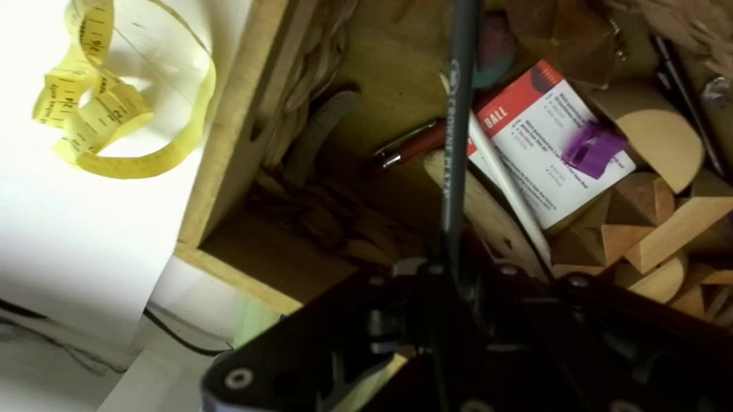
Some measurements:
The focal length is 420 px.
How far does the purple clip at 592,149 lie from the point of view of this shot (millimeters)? 223 millimeters
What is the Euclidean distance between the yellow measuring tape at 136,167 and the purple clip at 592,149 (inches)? 10 inches
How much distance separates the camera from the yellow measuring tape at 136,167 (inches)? 10 inches
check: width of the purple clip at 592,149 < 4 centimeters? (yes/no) Yes
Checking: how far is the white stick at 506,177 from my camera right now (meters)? 0.24 meters
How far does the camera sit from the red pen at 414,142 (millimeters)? 245 millimeters
